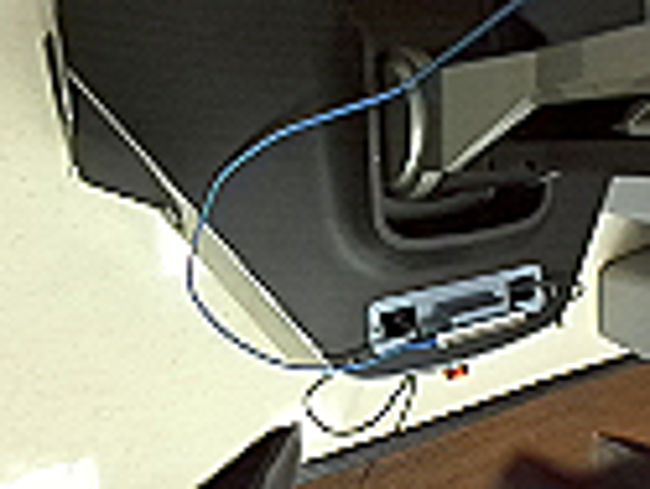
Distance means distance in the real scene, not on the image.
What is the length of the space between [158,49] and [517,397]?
101.4 cm

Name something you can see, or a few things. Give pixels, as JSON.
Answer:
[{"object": "blue cable", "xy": [210, 189]}]

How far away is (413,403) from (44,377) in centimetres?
63.1

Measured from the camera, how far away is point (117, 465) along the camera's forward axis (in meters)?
0.74

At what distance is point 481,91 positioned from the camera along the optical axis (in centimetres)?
30.7

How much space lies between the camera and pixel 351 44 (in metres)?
0.41

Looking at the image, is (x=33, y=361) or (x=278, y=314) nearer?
(x=278, y=314)

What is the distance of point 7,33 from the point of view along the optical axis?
593 millimetres

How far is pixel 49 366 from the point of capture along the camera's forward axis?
0.69 metres

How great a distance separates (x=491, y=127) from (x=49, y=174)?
0.57 metres

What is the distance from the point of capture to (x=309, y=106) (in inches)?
15.85

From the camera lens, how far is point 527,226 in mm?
473

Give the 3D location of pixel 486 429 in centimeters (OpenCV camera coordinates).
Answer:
(35.8, 41.1, 101.9)

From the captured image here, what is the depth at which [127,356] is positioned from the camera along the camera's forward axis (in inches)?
28.11

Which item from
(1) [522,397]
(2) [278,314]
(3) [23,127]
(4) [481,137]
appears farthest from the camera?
(1) [522,397]

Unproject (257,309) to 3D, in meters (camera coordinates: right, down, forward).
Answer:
(-0.065, 0.063, 0.469)

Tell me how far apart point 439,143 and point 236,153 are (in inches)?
6.42

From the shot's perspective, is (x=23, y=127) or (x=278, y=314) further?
(x=23, y=127)
